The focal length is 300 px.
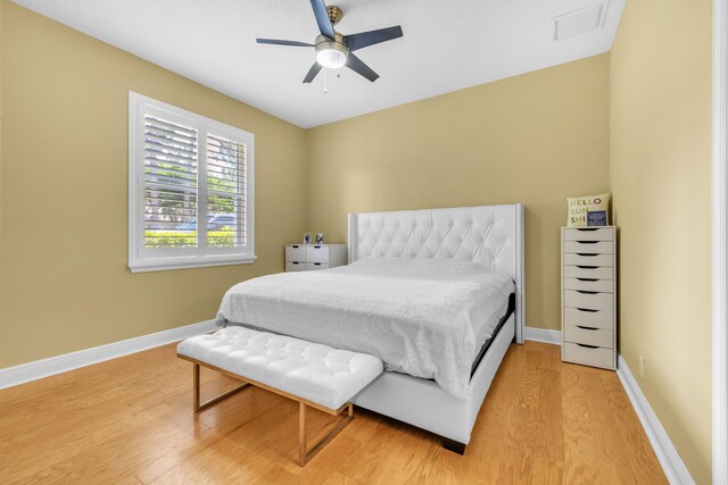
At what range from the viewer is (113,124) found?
2.68 m

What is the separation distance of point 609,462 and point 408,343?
1058 millimetres

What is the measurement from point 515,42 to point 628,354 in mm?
2665

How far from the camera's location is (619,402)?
6.37 ft

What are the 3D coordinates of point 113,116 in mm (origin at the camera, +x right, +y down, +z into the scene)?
(-2210, -1112, 2676)

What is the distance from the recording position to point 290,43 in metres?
2.14

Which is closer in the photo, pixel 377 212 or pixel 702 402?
pixel 702 402

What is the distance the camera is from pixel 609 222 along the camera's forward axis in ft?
8.96

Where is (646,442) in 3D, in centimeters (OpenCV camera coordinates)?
(145, 103, 156)

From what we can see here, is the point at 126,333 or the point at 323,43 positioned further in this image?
the point at 126,333

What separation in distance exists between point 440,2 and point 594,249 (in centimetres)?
225

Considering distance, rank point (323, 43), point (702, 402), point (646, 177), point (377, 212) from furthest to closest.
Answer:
point (377, 212) → point (323, 43) → point (646, 177) → point (702, 402)

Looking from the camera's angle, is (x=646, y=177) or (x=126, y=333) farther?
(x=126, y=333)

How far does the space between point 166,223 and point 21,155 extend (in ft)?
3.53

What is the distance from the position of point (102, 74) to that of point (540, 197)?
419 cm

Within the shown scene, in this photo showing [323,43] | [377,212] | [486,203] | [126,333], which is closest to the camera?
[323,43]

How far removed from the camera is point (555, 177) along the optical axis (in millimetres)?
3020

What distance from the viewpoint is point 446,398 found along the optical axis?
1.50 m

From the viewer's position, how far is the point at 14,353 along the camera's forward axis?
220 centimetres

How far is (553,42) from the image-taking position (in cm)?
267

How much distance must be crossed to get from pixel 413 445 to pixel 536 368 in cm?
145

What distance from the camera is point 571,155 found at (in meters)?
2.95

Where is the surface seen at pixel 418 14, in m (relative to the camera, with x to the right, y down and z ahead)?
(0.41, -1.75, 2.33)
